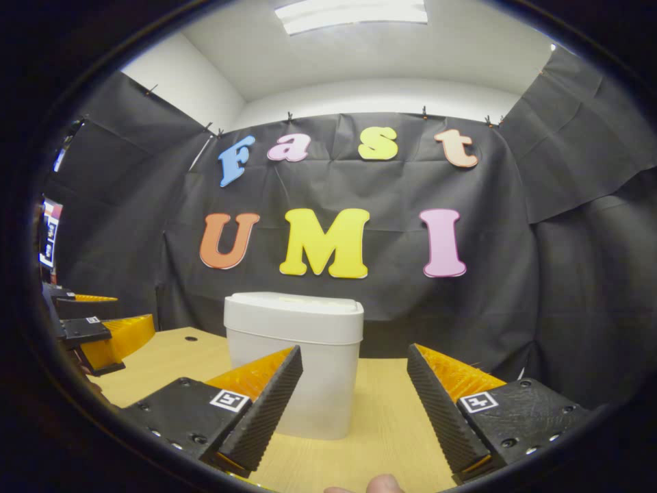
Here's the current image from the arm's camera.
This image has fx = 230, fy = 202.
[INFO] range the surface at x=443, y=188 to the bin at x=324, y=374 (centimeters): 87.3
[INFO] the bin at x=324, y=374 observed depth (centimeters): 24.8
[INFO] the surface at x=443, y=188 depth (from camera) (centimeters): 79.3
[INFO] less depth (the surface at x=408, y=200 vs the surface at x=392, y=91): surface at x=408, y=200
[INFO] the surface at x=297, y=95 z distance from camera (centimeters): 161.8
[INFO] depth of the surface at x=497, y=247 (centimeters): 66.4
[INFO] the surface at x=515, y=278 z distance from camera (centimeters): 60.7
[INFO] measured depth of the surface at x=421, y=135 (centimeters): 90.6
